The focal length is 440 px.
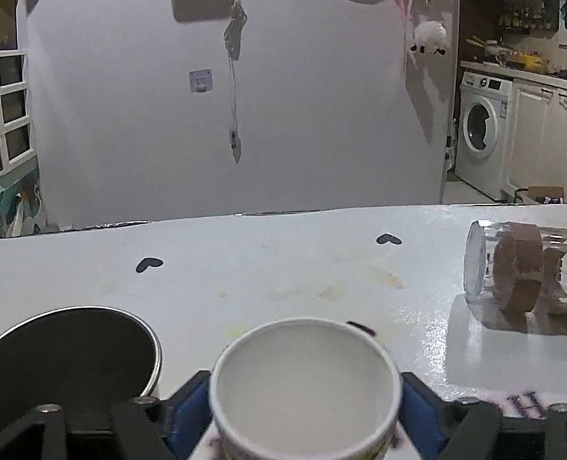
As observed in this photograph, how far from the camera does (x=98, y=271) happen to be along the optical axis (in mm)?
424

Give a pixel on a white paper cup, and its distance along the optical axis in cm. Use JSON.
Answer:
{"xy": [303, 398], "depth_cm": 14.4}

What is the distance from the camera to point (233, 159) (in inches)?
44.35

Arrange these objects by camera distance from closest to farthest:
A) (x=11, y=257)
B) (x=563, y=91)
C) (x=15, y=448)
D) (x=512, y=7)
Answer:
(x=15, y=448)
(x=11, y=257)
(x=563, y=91)
(x=512, y=7)

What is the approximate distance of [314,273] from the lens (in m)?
0.408

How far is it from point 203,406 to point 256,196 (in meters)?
1.060

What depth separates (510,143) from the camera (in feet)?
7.875

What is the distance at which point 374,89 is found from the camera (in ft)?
3.553

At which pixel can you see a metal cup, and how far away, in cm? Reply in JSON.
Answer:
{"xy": [64, 366], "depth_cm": 17.1}

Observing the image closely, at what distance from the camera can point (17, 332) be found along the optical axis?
0.525 feet

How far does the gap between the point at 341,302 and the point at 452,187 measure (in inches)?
108.83

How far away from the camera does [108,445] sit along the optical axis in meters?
0.086

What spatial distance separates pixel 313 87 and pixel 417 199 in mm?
442

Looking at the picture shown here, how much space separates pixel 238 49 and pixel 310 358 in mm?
1003

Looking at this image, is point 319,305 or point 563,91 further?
point 563,91

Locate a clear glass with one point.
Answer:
(535, 271)

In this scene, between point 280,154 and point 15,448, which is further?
point 280,154

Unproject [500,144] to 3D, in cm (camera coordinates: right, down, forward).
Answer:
(137.1, -57.8, 250.6)

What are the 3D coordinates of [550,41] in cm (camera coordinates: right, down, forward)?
(183.0, -138.9, 243.7)

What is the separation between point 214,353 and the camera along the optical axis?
0.305m
